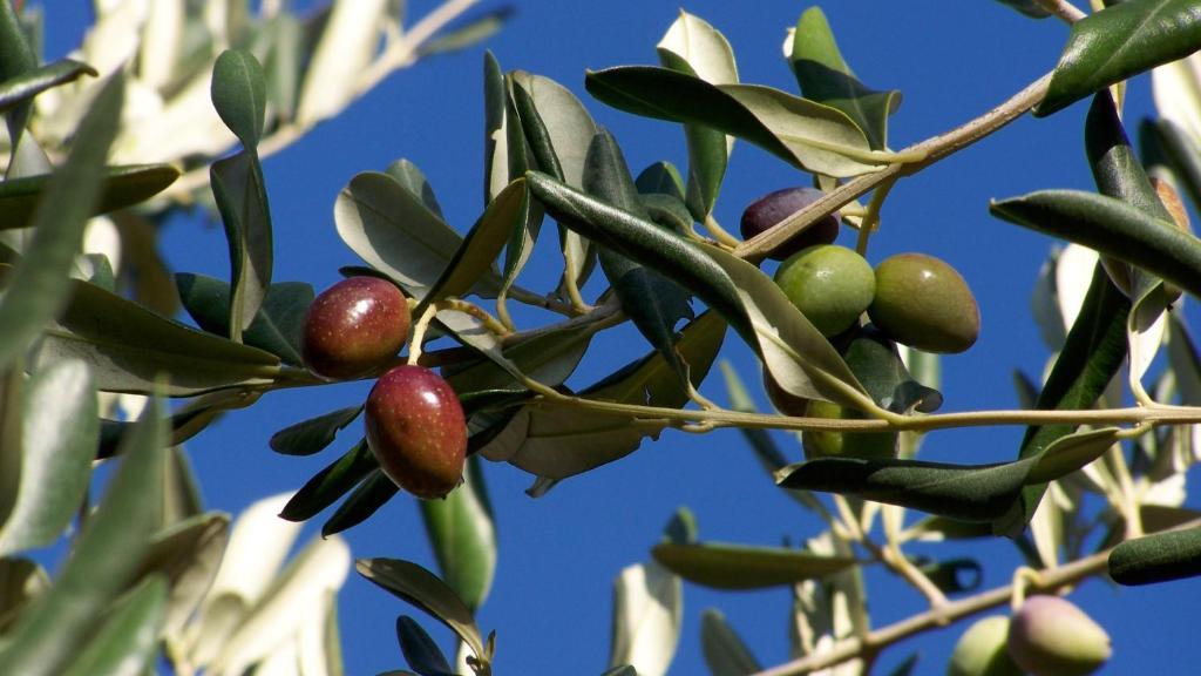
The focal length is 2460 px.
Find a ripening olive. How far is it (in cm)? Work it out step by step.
Pixel: (416, 431)
Edges: (397, 367), (439, 497)
Apparent size = sqrt((439 - 397)^2 + (497 - 367)^2) = 137 px
Actual size: about 2.1 cm
Depth = focal length * actual size / apparent size = 2460 * 2.1 / 137 = 37.7 cm
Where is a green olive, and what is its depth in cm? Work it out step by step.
Pixel: (923, 304)
Edges: (876, 271), (976, 338)
Apparent size = sqrt((976 - 876)^2 + (338 - 271)^2) = 120 px
Actual size: about 2.0 cm
Depth = focal length * actual size / apparent size = 2460 * 2.0 / 120 = 41.0 cm
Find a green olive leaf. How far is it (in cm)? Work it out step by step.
Pixel: (744, 116)
Edges: (590, 74), (890, 157)
Apparent size = sqrt((890 - 590)^2 + (157 - 74)^2) = 311 px
Actual size: about 5.2 cm
Depth = focal length * actual size / apparent size = 2460 * 5.2 / 311 = 41.1 cm
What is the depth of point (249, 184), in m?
0.404
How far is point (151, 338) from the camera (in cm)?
38.6
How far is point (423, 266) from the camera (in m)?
0.416
